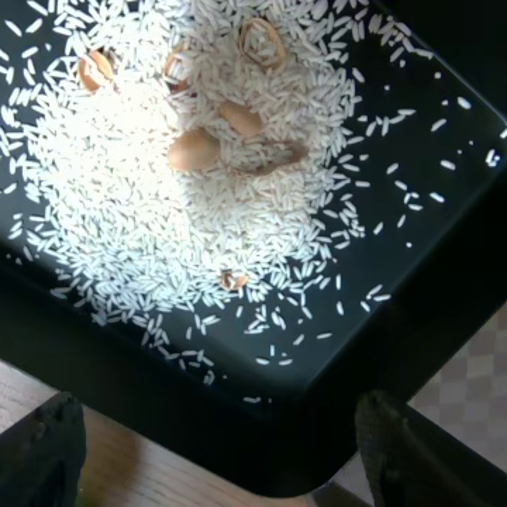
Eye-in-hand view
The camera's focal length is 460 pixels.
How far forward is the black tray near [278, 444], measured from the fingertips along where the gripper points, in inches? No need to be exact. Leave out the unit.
3
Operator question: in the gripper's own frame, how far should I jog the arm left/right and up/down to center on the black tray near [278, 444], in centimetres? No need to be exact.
3 to the right; 10 down
